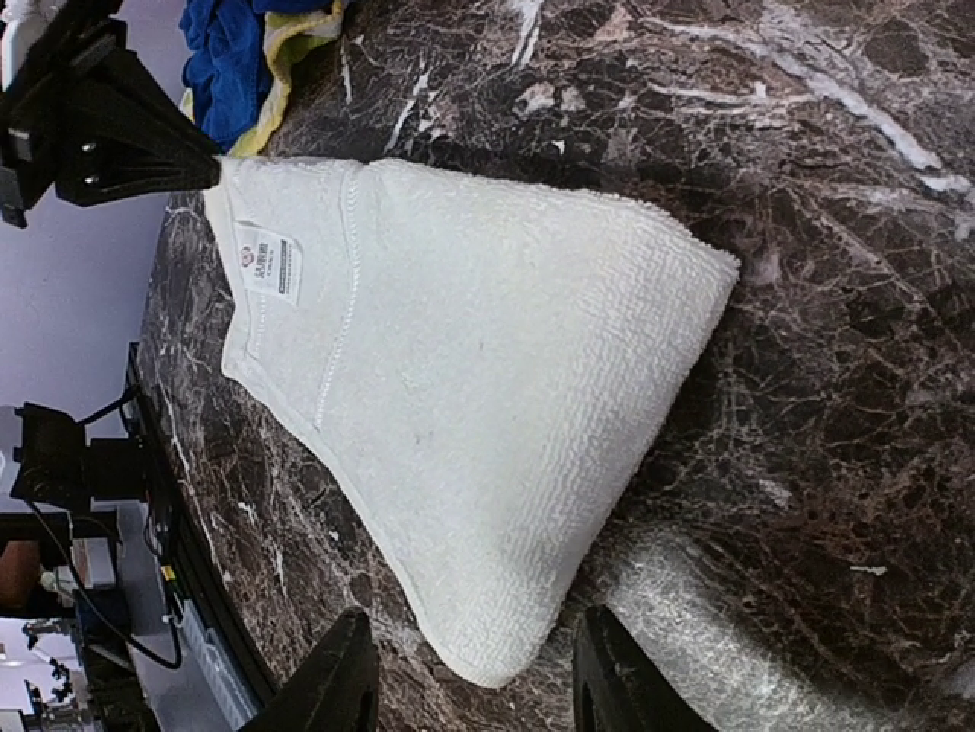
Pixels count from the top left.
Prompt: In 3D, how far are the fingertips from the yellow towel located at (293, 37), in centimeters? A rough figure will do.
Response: 30

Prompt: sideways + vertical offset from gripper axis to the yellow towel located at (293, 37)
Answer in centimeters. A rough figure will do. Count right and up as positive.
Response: -10, 15

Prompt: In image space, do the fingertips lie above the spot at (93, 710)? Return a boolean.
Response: true

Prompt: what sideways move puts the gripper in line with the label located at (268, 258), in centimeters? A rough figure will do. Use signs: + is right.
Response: -9

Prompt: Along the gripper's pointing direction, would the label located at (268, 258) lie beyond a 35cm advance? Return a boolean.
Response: false

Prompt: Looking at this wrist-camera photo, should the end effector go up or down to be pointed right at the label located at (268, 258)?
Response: up

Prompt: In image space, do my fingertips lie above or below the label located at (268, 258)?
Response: below

